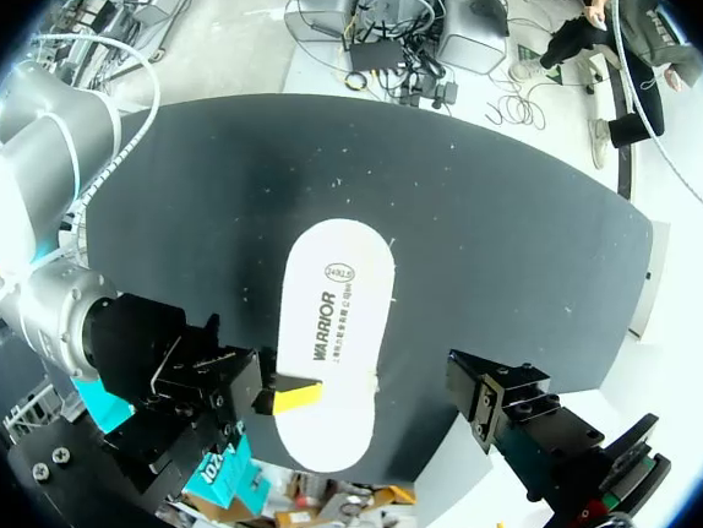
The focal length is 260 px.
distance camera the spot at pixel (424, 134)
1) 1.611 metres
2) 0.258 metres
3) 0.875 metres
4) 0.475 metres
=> 2
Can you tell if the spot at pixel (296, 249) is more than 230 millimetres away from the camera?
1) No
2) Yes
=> 1
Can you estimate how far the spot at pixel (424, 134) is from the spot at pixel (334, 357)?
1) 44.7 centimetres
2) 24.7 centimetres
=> 2
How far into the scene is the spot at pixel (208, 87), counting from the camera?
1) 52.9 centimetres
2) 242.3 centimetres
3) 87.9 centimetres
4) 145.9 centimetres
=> 3
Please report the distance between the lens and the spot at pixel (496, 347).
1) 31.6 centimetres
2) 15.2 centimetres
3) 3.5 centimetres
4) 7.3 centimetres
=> 1
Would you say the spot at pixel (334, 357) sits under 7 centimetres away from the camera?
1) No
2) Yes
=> 1
